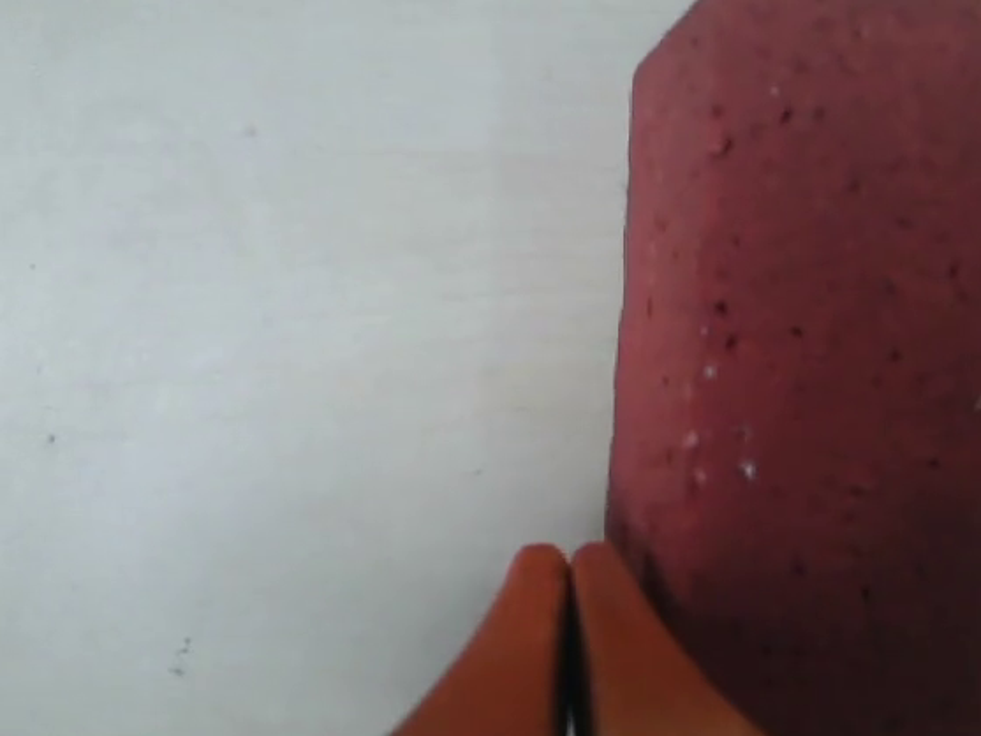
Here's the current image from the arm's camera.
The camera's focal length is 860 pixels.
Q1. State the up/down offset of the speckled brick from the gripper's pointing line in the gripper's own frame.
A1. up: 2.5 cm

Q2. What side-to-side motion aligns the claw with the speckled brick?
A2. right: 3.4 cm

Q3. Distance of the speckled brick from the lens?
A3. approx. 10.1 cm

